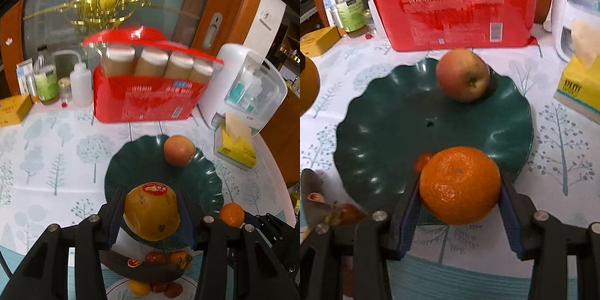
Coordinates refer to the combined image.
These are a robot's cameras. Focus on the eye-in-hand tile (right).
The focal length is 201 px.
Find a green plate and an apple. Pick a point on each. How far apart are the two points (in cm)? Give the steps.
Green plate: at (380, 129), depth: about 25.4 cm
Apple: at (464, 78), depth: about 22.7 cm
Gap in the image plane: about 12.6 cm
Depth gap = 25.4 - 22.7 = 2.7 cm
Straight-line distance = sqrt(gap in the image plane^2 + depth gap^2) = sqrt(12.6^2 + 2.7^2) = 12.9 cm
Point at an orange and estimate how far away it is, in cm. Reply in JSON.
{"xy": [461, 185], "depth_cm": 9.7}
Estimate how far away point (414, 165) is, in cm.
21.4
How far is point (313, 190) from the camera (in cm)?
17.3
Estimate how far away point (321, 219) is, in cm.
12.3
